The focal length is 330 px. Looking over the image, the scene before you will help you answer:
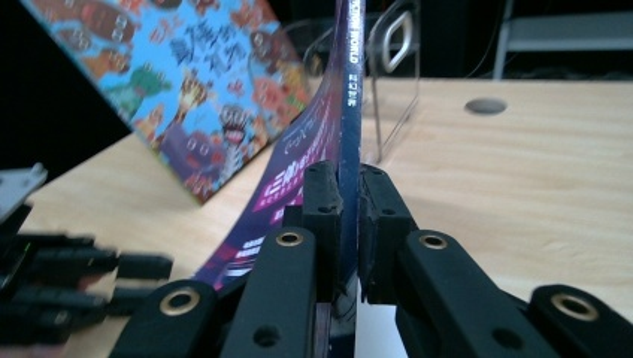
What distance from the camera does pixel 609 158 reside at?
0.306m

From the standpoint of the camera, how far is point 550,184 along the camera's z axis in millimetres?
295

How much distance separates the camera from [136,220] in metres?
0.372

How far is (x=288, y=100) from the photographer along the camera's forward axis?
18.70 inches

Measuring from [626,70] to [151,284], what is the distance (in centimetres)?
227.3

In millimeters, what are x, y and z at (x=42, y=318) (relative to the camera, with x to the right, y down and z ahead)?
(-162, 83, 191)

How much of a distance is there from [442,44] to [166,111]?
161.3cm

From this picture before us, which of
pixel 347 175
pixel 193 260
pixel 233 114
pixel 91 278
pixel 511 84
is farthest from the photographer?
pixel 511 84

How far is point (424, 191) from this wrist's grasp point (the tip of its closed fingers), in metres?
0.228

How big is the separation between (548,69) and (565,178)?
1.961 meters

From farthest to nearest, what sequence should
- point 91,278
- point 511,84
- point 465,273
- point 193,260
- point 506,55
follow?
1. point 506,55
2. point 511,84
3. point 193,260
4. point 91,278
5. point 465,273

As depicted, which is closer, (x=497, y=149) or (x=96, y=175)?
(x=497, y=149)

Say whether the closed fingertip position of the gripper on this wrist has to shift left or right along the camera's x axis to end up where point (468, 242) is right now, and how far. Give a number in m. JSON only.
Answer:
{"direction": "right", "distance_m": 0.114}

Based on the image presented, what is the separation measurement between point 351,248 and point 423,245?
2.1cm

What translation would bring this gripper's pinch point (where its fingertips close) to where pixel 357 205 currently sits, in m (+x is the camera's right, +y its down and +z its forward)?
(0.003, 0.001, -0.023)

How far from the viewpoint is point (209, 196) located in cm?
37.3

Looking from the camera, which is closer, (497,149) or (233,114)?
(497,149)

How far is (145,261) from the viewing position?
0.259 meters

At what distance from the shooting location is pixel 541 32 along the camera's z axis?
1505 mm

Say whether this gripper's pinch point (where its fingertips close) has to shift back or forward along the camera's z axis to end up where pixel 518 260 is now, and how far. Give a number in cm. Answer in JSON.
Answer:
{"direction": "forward", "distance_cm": 12.8}

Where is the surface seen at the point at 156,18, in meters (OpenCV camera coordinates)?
(-0.175, -0.176, 0.353)

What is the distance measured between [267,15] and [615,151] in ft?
1.452

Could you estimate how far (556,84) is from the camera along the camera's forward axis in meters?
0.441

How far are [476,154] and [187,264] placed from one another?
0.316 m

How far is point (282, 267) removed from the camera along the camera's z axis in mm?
61

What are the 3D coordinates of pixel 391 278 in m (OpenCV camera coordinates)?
(0.018, 0.024, 0.078)
